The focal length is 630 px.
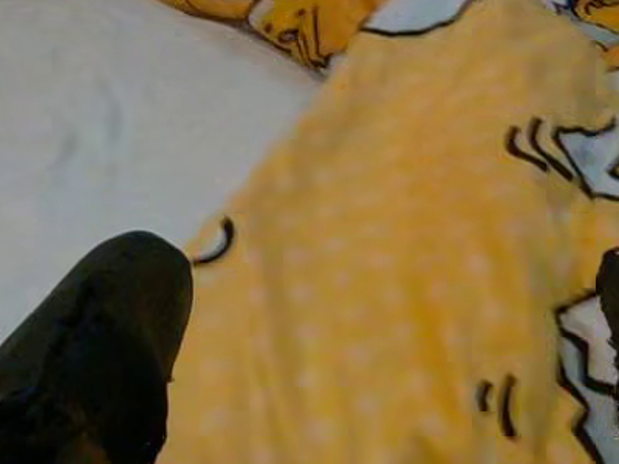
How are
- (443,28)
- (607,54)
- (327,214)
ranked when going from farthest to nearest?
(607,54), (443,28), (327,214)

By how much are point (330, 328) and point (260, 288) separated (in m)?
0.045

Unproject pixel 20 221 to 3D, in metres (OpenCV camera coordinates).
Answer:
(-0.186, -0.007, 0.420)

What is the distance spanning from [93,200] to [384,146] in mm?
198

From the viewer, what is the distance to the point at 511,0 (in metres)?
0.493

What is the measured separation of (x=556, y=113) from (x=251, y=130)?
0.225 m

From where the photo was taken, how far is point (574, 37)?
1.508 ft

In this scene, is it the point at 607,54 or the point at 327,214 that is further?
the point at 607,54

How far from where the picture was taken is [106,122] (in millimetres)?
512

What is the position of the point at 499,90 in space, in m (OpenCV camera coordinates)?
(0.123, -0.092, 0.400)

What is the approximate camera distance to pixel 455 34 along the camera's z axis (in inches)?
18.17

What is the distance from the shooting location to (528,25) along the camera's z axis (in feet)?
1.519

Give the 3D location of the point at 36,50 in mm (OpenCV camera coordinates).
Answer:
(-265, -178, 626)

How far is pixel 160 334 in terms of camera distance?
90 millimetres

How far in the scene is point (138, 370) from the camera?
8.2 centimetres

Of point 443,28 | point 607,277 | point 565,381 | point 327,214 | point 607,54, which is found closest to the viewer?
point 607,277

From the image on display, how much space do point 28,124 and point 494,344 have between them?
1.336 feet

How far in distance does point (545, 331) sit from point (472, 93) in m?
0.178

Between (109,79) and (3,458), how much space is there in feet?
1.829

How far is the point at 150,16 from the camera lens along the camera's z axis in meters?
0.687

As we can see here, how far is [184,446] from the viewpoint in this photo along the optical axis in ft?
0.936

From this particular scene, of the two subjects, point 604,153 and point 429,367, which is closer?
point 429,367

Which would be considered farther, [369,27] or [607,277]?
[369,27]
